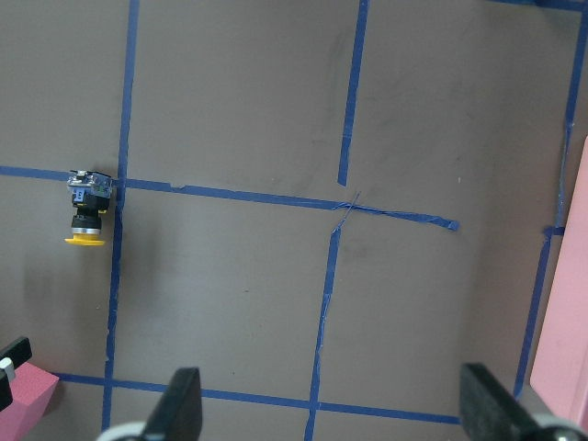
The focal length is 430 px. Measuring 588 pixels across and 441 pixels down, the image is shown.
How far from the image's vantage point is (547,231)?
0.475 m

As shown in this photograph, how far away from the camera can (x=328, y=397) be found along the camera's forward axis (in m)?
0.501

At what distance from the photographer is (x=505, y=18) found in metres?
0.447

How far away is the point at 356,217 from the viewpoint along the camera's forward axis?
475mm

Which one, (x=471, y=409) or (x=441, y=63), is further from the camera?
(x=441, y=63)

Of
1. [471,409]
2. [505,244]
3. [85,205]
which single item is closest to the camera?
[471,409]

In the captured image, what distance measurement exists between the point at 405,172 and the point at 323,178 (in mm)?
90

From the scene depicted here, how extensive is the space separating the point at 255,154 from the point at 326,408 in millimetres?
306

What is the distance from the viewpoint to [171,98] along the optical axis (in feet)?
1.514

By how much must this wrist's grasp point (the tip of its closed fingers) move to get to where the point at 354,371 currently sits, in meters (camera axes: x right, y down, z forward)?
(0.056, 0.117, 0.336)

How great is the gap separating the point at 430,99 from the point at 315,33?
0.464ft

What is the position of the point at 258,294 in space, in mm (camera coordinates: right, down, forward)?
(-42, 83, 487)

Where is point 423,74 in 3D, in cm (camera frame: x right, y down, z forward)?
(13.6, -15.7, 45.5)

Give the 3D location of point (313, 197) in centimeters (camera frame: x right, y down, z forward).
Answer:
(2.1, -2.7, 47.3)

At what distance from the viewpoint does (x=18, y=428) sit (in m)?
0.447

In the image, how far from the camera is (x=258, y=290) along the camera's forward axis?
48.6 centimetres

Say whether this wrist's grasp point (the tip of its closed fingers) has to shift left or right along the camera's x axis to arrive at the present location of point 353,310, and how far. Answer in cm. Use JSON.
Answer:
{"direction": "right", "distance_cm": 5.4}

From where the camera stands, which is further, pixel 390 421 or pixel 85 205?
pixel 390 421

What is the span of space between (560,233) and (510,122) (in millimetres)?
137

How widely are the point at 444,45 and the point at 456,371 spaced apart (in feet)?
1.198

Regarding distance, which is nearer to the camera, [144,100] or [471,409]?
[471,409]

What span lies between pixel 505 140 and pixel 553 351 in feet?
0.769

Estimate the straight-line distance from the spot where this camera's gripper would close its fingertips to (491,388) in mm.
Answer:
58

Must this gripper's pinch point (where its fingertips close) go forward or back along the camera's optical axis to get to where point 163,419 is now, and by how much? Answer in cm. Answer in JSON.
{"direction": "back", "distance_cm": 4.8}

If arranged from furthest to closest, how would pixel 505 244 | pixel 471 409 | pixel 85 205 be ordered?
1. pixel 505 244
2. pixel 85 205
3. pixel 471 409

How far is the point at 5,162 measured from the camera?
47.3 cm

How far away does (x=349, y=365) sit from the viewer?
496 millimetres
